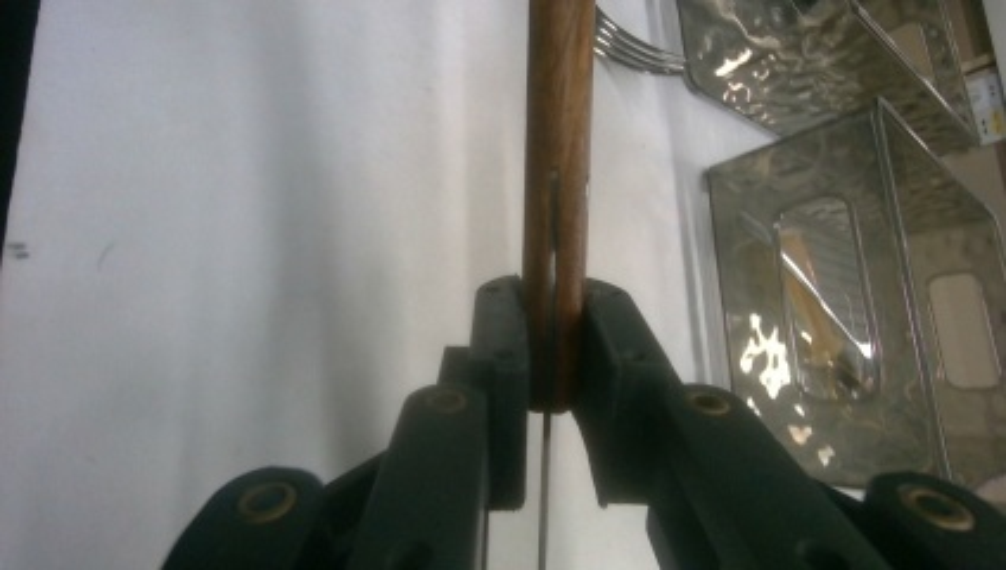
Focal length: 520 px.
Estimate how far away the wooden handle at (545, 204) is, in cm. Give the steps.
Physical span ≈ 1.0 cm
Endpoints: (524, 204), (583, 206)
Span in pixels = sqrt((583 - 524)^2 + (206 - 204)^2) = 59 px
Distance from the camera = focal length * physical span / span in pixels = 520 * 1.0 / 59 = 8.8 cm
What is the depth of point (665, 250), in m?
0.226
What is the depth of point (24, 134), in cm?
9.5
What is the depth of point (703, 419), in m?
0.066
